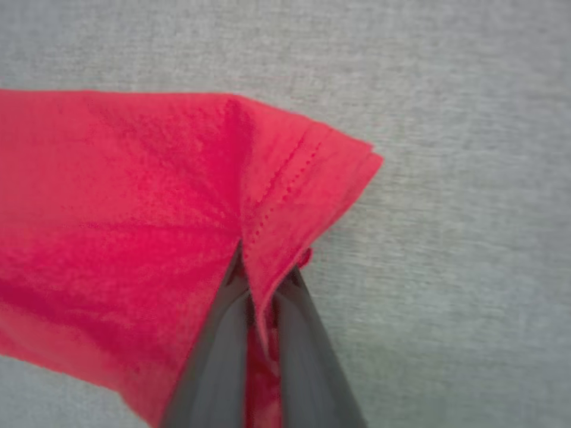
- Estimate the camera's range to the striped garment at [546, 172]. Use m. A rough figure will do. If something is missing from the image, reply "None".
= None
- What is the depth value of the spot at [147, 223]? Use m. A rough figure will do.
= 0.11
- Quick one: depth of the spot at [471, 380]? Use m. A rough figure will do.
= 0.11
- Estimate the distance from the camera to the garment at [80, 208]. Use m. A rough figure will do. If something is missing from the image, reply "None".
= 0.11
